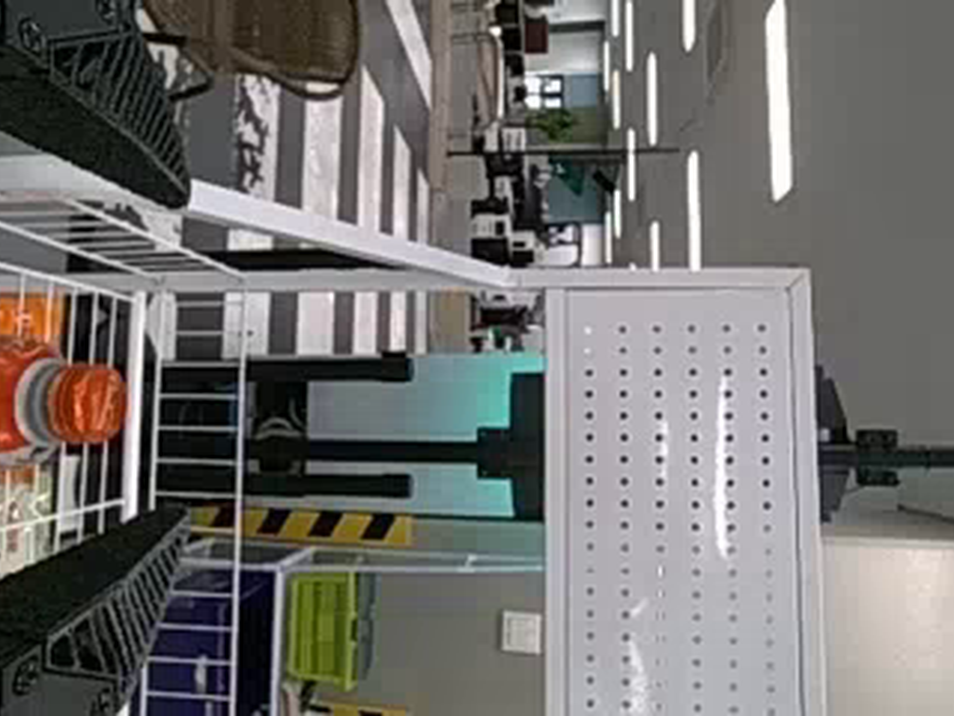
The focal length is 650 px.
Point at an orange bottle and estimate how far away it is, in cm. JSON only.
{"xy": [1, 401], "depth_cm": 29.5}
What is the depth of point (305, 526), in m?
2.164
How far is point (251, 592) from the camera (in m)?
1.827
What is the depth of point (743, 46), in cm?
464.3
